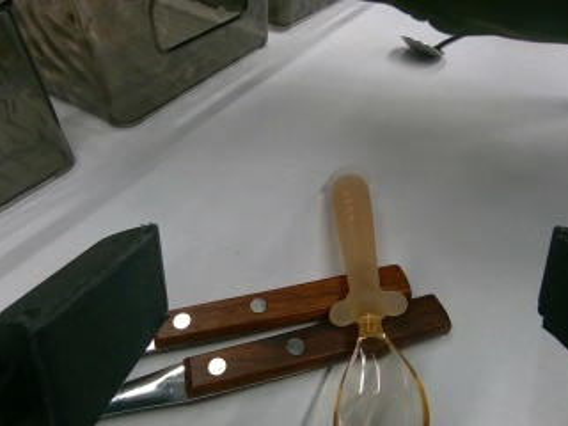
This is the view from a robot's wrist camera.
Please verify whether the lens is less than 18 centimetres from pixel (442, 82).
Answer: no
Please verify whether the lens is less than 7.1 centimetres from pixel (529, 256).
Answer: no
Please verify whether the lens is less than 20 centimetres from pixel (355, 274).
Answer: yes
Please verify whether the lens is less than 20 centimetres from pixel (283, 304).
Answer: yes
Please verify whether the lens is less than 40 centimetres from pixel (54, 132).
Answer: yes
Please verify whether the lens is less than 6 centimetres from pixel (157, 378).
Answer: no
